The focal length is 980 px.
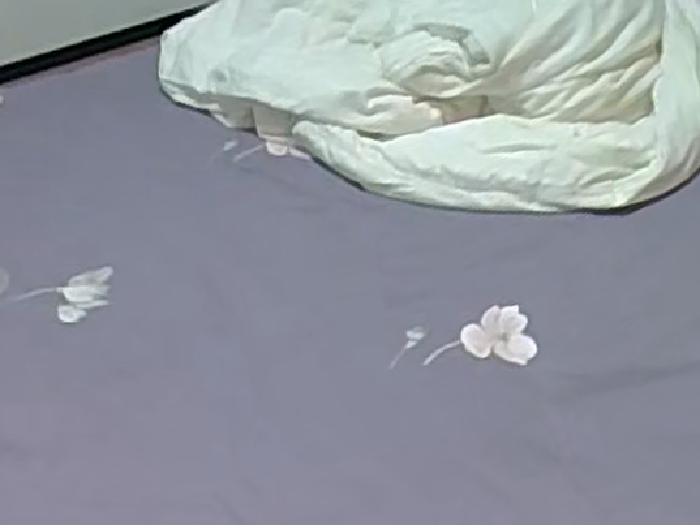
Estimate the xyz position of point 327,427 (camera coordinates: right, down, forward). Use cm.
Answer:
(-2.9, 21.8, 129.4)

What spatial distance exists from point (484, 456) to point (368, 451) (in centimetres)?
14.9

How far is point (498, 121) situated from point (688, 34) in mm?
413

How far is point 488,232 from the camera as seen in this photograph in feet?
5.119

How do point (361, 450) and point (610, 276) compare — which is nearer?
point (361, 450)

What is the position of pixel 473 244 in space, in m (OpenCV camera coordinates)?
(0.196, -0.029, 1.540)

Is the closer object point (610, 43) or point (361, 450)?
point (361, 450)

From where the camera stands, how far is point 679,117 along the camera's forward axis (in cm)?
168.1

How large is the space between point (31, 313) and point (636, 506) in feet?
2.955

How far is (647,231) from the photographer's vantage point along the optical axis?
62.76 inches

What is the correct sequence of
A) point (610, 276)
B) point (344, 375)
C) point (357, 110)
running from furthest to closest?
point (357, 110), point (610, 276), point (344, 375)

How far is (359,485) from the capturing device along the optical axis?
1.225 meters

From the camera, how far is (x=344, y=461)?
1251 millimetres

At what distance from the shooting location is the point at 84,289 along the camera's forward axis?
149.8 centimetres

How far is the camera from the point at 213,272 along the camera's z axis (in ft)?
5.122

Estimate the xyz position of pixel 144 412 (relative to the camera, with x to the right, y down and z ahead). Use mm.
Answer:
(-283, 206, 1351)

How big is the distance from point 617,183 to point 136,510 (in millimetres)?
919

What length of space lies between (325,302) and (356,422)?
10.06 inches

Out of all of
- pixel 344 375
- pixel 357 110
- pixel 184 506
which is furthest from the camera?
pixel 357 110

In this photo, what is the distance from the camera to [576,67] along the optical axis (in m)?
1.675

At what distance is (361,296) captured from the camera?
151.0 centimetres

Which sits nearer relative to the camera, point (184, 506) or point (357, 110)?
point (184, 506)

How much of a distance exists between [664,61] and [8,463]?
1.259m
